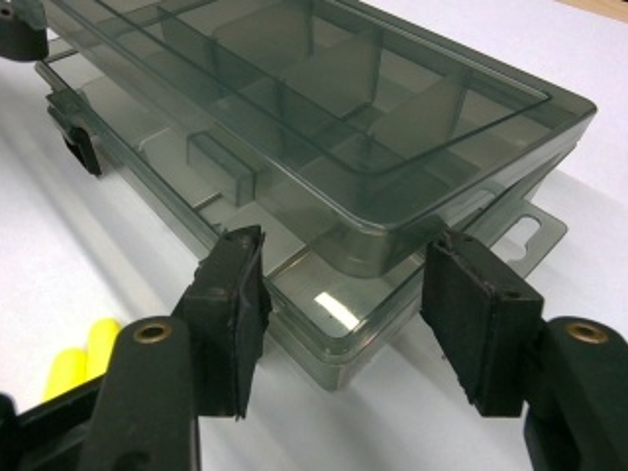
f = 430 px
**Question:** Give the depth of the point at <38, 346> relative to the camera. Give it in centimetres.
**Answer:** 14.4 cm.

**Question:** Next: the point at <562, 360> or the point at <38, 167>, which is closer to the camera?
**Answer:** The point at <562, 360>.

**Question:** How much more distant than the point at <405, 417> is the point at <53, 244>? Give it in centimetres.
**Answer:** 4.0 cm.

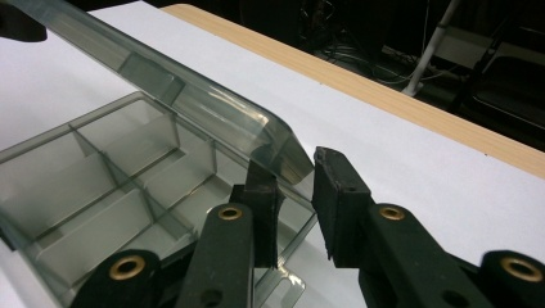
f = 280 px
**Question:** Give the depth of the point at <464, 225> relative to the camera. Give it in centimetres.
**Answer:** 22.9 cm.

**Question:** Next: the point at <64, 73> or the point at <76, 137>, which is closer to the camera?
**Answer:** The point at <76, 137>.

